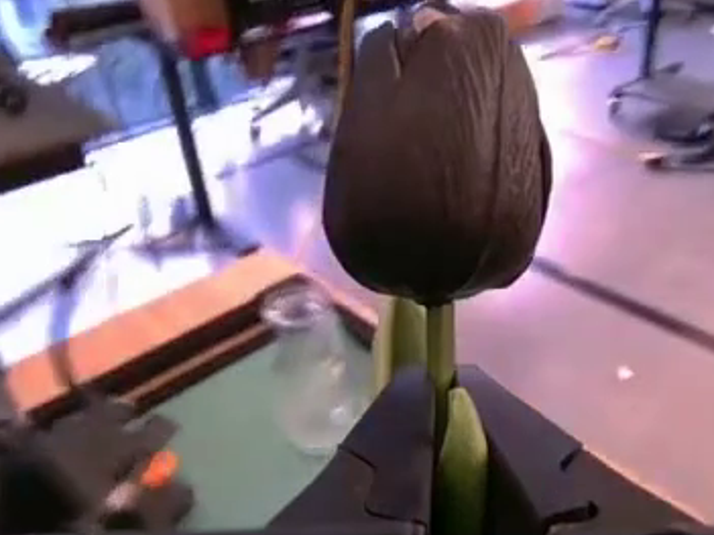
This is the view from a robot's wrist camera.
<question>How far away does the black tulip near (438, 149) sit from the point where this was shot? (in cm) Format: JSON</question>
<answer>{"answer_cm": 8.5}</answer>
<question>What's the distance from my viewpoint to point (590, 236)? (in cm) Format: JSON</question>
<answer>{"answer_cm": 243.7}</answer>
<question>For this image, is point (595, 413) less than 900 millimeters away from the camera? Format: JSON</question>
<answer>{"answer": false}</answer>
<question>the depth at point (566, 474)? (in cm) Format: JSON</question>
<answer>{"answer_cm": 6.8}</answer>
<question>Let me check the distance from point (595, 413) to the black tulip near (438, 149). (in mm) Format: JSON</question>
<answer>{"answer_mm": 1765}</answer>
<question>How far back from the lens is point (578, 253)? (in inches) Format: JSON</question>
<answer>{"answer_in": 92.6}</answer>
